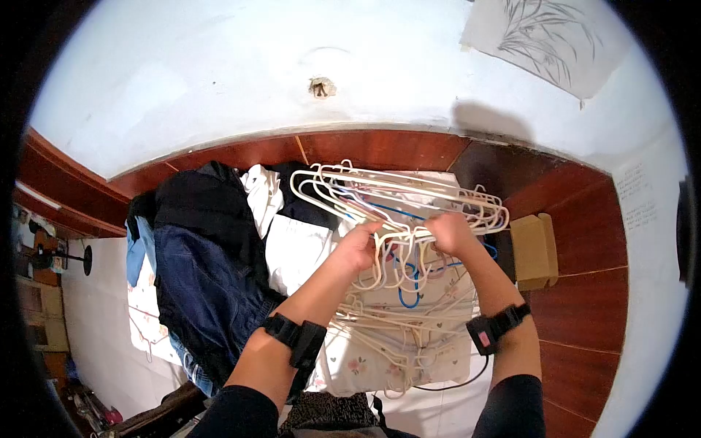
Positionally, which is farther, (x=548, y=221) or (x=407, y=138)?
(x=548, y=221)

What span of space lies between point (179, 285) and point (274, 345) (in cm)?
36.3

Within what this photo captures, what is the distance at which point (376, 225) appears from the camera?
0.428 meters

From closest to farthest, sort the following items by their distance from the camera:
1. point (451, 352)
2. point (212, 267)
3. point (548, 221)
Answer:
point (212, 267) → point (451, 352) → point (548, 221)

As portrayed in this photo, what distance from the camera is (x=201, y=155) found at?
491 millimetres

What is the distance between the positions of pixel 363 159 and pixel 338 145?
9.1 cm

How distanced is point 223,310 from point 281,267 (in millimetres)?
171

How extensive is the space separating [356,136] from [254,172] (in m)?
0.279

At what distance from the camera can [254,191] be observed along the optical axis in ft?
1.743

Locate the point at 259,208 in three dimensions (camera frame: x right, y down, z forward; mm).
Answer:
(-235, -61, 534)

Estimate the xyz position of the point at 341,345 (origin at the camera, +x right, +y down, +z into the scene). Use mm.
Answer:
(-27, 275, 500)

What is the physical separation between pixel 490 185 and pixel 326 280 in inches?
49.07

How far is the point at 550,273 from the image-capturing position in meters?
0.870

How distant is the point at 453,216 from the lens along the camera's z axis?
412 mm

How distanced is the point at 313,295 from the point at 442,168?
0.501 m

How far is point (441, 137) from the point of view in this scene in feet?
1.470

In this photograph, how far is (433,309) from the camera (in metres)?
0.505

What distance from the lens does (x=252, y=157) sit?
1.704 feet

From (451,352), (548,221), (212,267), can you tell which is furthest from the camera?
(548,221)

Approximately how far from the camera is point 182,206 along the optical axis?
1.584ft

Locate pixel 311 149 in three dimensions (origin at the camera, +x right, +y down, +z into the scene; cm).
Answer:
(-9.7, -19.7, 50.4)
